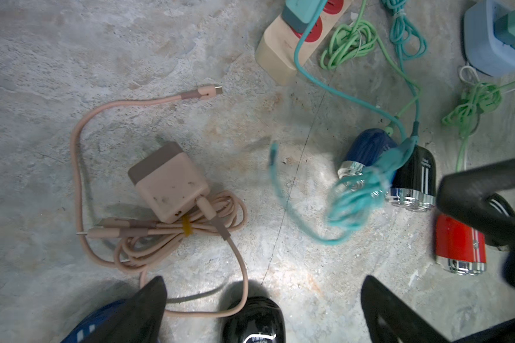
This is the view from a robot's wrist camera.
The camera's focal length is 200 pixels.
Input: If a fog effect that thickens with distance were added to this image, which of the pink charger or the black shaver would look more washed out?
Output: The black shaver.
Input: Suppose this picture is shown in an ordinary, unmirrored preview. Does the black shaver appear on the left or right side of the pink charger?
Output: Right.
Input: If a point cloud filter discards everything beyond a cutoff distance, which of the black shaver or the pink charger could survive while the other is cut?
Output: The pink charger.
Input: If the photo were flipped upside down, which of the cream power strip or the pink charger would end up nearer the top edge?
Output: The pink charger.
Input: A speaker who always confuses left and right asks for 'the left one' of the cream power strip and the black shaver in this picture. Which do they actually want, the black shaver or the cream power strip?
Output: The black shaver.
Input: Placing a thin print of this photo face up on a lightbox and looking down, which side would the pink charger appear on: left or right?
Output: Left.
